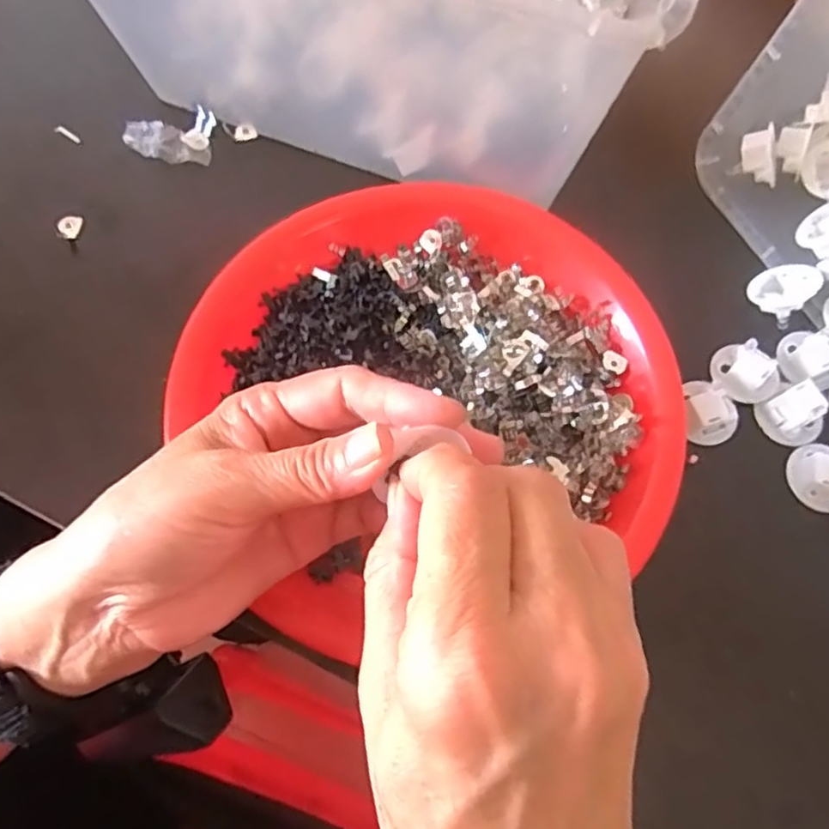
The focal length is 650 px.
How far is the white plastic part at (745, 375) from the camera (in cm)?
32.3
